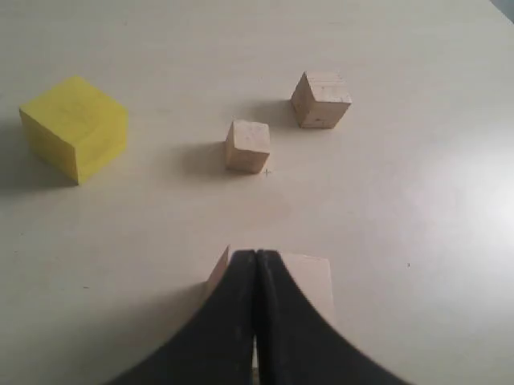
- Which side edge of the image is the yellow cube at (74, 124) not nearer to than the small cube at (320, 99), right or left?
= right
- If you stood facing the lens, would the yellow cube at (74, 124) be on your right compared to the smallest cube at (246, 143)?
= yes
